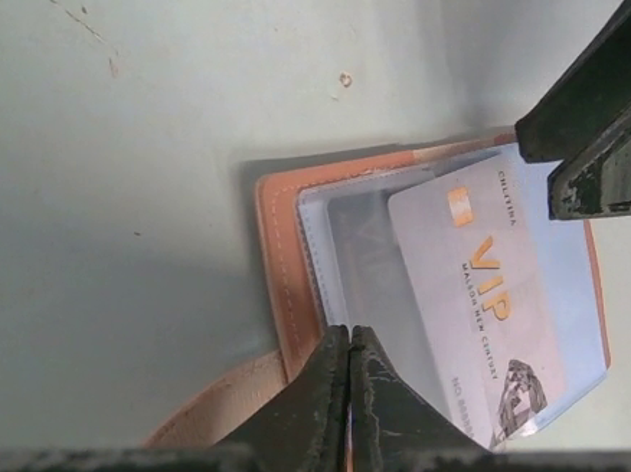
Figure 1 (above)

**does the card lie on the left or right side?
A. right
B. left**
A

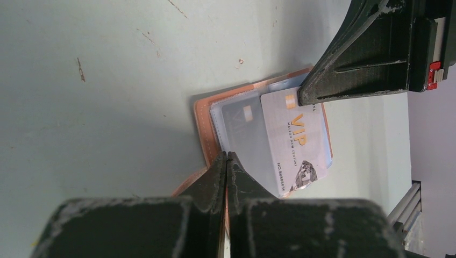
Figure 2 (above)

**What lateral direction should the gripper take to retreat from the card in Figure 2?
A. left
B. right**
A

